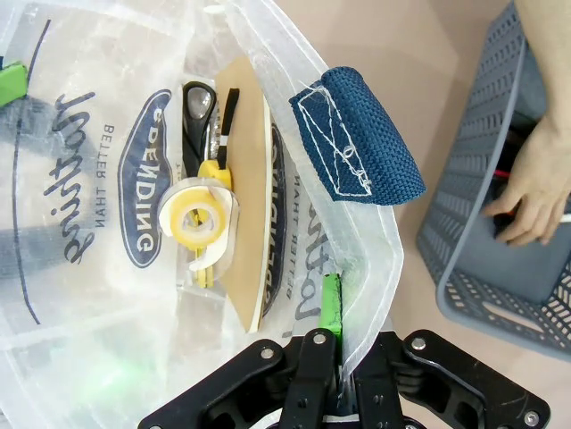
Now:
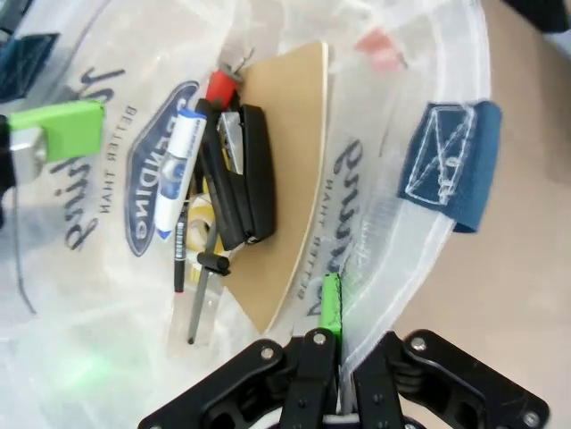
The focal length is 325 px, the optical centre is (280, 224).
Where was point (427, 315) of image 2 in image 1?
[431, 301]
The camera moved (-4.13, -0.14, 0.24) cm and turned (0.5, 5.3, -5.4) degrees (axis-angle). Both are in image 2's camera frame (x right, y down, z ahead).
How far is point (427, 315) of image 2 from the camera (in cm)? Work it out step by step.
Same point in image 1: (431, 301)
Lens distortion: too large to triangulate
Depth ≈ 33.5 cm
